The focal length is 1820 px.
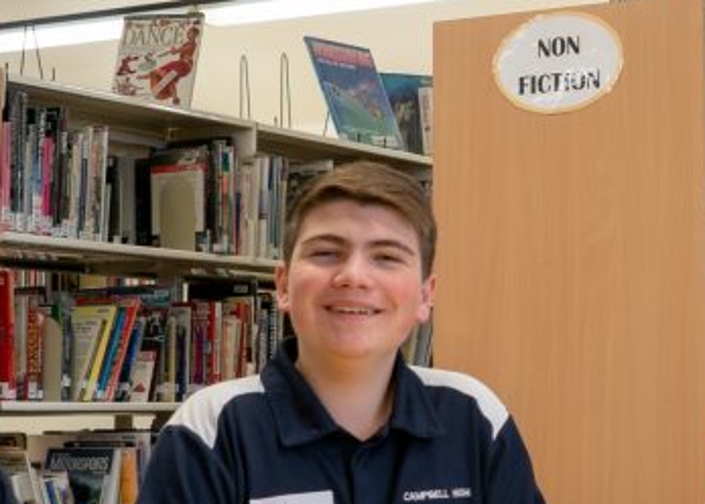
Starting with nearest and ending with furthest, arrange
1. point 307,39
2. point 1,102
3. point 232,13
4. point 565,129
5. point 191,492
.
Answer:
1. point 191,492
2. point 565,129
3. point 1,102
4. point 307,39
5. point 232,13

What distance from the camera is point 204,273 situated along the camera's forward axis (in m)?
5.94

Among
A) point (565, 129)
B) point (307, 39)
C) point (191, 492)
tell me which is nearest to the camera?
point (191, 492)

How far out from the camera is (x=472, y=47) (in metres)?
3.71

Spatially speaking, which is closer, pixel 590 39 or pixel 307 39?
pixel 590 39

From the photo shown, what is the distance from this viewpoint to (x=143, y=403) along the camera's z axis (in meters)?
5.21

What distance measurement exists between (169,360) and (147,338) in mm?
116

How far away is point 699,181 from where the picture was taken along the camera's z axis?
346 cm

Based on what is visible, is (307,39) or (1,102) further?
(307,39)

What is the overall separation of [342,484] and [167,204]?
3.26m

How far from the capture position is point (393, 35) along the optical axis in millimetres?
9377

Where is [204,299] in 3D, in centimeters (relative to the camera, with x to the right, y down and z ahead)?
(-46, 15, 564)

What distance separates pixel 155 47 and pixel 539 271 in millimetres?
2286

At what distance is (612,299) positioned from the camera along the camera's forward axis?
352 centimetres

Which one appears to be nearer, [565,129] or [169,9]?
[565,129]

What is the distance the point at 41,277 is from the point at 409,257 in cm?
317

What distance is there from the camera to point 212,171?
548 centimetres

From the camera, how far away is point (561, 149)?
11.7 feet

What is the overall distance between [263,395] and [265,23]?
7425 mm

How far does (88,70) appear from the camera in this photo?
33.6 feet

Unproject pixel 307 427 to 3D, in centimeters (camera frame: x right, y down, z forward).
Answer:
(-6, 22, 226)

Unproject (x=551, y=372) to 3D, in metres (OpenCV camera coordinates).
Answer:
(0.39, 0.24, 3.56)

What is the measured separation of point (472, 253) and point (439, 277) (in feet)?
0.29
